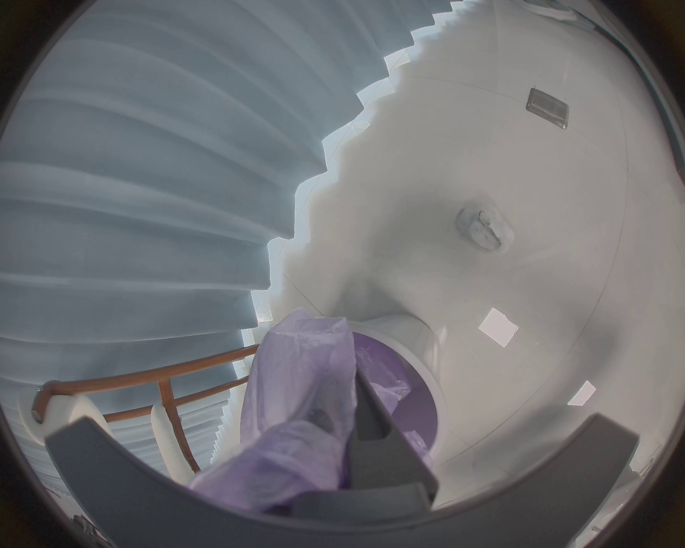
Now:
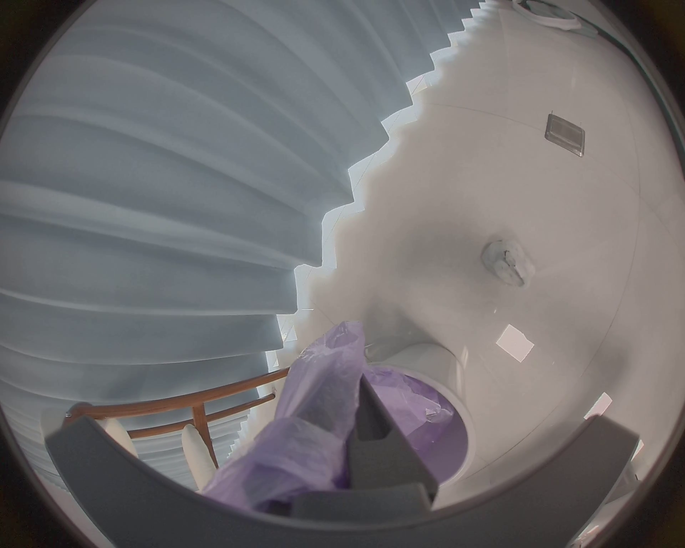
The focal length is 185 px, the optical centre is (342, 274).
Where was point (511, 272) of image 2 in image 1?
[486, 233]
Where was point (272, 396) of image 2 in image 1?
[248, 377]
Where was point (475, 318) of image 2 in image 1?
[451, 287]
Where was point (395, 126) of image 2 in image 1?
[372, 98]
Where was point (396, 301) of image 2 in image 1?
[369, 271]
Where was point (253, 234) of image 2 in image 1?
[219, 201]
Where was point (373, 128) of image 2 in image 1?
[348, 99]
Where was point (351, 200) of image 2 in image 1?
[324, 170]
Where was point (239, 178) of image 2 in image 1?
[208, 145]
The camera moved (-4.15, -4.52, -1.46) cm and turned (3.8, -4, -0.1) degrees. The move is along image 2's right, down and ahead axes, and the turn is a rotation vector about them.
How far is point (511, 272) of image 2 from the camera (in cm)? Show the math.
Same point in image 1: (486, 233)
Lens distortion: too large to triangulate
Depth by eye ~ 25.9 cm
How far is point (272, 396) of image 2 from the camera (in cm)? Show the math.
Same point in image 1: (248, 377)
Lens distortion: too large to triangulate
Depth by eye ~ 67.5 cm
